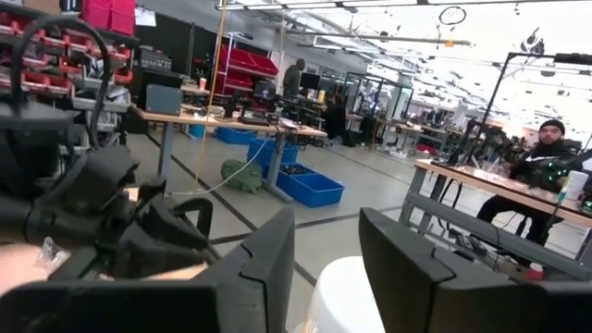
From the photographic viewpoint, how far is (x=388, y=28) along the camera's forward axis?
16.882 ft

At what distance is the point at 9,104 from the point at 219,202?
2.52 meters

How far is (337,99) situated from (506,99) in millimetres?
3018

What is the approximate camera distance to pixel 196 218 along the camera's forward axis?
2.261 ft

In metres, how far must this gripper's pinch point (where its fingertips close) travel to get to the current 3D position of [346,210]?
3.19

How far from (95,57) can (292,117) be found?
6.344ft

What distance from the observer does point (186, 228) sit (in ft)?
1.06

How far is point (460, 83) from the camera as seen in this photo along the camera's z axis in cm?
495.6

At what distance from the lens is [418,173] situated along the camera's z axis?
2.49m

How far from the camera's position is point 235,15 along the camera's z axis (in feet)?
16.83

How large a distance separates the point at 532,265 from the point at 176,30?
5.03 meters

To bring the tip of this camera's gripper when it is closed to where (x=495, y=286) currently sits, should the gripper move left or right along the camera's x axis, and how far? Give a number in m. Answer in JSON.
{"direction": "right", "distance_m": 0.019}

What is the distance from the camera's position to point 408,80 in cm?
543.8

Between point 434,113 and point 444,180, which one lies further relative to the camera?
point 434,113

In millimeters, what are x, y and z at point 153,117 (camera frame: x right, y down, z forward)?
(-954, -338, 1965)

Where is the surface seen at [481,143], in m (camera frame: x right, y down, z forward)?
(1.635, -0.216, 2.635)

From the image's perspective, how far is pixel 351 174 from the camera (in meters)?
4.69

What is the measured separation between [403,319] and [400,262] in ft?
0.04

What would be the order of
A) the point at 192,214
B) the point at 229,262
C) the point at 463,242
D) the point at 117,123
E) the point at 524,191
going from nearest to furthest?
1. the point at 229,262
2. the point at 192,214
3. the point at 117,123
4. the point at 524,191
5. the point at 463,242

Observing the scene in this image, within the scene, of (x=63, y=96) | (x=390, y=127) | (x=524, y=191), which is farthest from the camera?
(x=390, y=127)

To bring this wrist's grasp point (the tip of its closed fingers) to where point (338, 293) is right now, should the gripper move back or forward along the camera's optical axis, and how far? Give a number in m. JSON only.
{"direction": "forward", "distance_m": 0.097}

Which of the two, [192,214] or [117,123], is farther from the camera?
[117,123]

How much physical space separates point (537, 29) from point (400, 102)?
2378 mm

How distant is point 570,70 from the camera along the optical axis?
239.2 cm

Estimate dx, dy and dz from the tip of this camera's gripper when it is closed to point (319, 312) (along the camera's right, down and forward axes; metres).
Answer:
(0.004, 0.078, 0.089)

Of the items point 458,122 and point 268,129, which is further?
point 458,122

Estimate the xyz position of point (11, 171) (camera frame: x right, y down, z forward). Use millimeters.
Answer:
(-239, 3, 247)
